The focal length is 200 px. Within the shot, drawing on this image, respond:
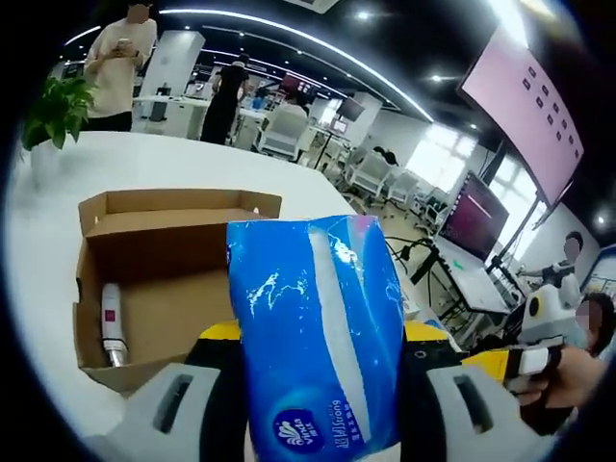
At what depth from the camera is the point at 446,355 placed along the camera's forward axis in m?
0.06

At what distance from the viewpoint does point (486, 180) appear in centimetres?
50.8

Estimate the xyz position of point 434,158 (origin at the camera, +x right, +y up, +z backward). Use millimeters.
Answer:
(2829, 1876, -4204)

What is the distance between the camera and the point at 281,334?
0.239 ft

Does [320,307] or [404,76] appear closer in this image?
[320,307]

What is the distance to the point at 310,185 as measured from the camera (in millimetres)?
804

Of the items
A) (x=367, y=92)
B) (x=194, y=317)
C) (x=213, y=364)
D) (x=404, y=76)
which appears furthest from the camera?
(x=367, y=92)

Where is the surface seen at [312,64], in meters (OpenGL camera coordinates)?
(-0.218, 4.654, -4.146)

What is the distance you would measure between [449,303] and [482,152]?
11.950 ft

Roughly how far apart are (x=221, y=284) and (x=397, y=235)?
309.1 centimetres

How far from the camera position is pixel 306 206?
62.3 centimetres

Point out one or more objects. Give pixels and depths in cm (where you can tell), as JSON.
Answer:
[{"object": "open shoe box", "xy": [164, 279], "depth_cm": 21.7}, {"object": "blue tissue pack", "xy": [316, 337], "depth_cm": 7.3}, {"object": "small white tube", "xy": [110, 322]}]

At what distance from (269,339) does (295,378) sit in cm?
1.9

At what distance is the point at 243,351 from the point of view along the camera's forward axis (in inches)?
2.88

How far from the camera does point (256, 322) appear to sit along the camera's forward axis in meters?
0.07

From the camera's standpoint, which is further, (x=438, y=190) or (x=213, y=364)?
(x=438, y=190)

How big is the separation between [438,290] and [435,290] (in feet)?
0.20

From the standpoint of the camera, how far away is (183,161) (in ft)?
1.73
